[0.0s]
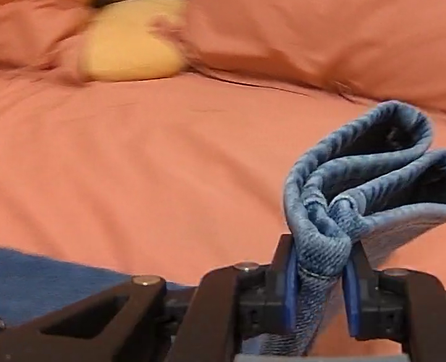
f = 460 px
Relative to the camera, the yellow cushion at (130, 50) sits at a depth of 80 centimetres.
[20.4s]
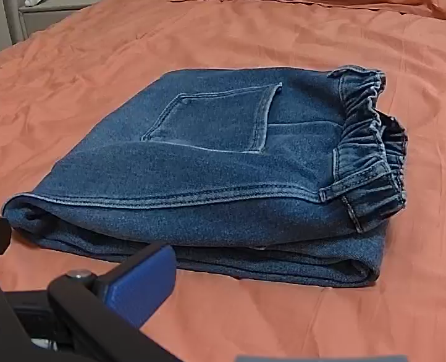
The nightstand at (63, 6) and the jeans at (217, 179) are 130 centimetres apart.
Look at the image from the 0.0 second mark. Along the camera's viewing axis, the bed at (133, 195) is 56 centimetres out.
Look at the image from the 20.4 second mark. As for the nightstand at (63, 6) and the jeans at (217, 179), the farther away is the nightstand.
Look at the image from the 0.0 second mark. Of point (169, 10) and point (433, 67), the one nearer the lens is point (433, 67).
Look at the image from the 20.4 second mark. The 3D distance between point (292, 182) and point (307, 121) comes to 10 centimetres.
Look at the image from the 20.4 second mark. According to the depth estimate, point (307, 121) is 39 centimetres from the camera.
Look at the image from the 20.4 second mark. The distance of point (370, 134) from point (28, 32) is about 150 centimetres.
